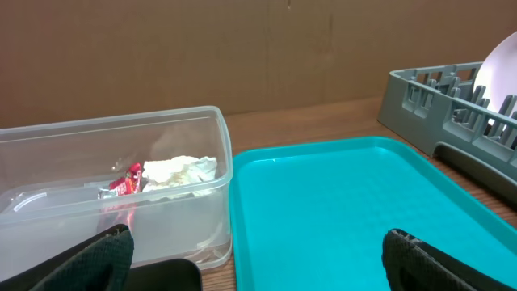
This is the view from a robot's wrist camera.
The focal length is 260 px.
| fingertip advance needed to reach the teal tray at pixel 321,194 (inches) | 9 |
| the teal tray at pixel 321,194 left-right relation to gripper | right |
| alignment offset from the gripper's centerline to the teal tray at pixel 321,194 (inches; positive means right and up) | (3, -6) |
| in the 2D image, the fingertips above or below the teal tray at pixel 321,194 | below |
